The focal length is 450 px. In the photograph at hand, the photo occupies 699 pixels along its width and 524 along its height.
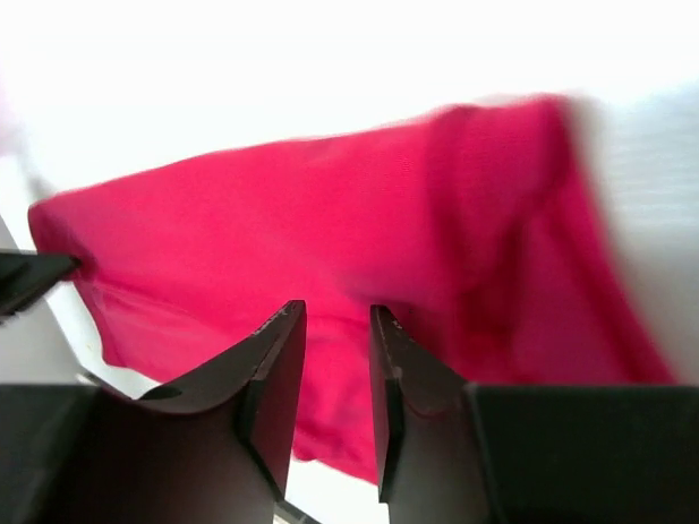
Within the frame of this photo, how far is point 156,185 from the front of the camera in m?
0.301

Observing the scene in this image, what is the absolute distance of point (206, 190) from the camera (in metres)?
0.261

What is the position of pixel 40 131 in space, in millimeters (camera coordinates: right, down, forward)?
(-305, -129, 438)

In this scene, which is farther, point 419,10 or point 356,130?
point 356,130

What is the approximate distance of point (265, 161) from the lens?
8.57 inches

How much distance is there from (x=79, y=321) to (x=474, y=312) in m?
0.678

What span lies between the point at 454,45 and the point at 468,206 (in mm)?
52

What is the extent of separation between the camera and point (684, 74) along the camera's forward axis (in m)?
0.108

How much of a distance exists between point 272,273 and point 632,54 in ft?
0.622

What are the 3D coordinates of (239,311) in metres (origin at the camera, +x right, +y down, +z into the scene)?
(-0.073, 0.033, 0.295)

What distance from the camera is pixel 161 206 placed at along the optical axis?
306mm

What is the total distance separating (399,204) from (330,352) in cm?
10.5

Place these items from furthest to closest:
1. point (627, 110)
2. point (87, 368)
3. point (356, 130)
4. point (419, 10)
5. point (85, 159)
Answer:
point (87, 368) > point (85, 159) > point (356, 130) > point (419, 10) > point (627, 110)

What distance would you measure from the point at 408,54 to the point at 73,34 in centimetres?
27.9

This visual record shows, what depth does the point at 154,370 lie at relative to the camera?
0.471 meters

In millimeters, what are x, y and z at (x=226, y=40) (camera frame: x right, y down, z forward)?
(-59, -106, 212)

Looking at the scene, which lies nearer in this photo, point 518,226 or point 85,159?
point 518,226

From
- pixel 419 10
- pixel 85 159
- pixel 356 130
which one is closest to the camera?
pixel 419 10

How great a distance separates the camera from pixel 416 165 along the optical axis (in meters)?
0.156

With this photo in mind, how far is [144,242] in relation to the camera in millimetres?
345

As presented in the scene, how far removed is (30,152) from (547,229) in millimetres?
548

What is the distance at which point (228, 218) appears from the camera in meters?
0.256

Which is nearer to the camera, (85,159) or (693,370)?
(693,370)
